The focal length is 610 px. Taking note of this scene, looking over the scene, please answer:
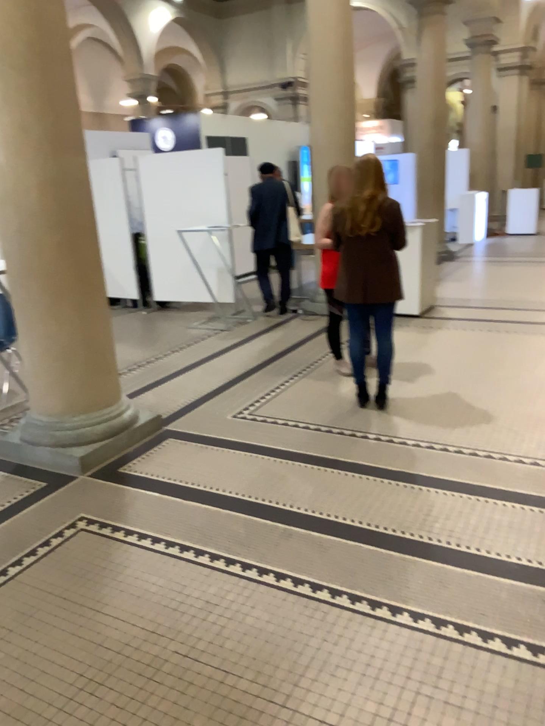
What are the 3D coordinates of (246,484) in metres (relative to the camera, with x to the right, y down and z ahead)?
(-0.14, 0.66, 3.24)

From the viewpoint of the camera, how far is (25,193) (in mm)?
3227

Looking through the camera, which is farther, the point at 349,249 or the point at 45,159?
the point at 349,249

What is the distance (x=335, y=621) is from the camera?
7.25 feet

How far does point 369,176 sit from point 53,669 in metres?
3.08

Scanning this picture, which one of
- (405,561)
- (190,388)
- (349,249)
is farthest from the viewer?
(190,388)

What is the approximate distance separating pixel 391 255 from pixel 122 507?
222cm

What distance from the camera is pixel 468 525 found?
2752 mm

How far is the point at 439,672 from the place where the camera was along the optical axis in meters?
1.95

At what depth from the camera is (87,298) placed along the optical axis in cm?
351

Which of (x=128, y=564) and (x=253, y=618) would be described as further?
(x=128, y=564)

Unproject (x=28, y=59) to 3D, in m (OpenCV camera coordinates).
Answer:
(-1.24, -1.52, 3.08)

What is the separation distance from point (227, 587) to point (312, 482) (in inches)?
36.5

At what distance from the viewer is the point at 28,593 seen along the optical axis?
2465mm

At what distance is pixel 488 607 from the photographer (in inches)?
87.4

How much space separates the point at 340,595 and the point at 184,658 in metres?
0.63

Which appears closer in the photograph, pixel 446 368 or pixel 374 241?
pixel 374 241

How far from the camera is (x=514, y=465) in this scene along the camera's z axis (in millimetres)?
3279

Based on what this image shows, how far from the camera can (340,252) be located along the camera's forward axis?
3.96m

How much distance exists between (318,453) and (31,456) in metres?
1.69

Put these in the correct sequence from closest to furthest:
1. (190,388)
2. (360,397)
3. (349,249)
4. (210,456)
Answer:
(210,456)
(349,249)
(360,397)
(190,388)

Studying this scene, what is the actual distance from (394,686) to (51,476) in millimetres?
2279

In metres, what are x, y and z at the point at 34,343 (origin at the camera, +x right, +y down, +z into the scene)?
(-1.36, -0.10, 3.46)
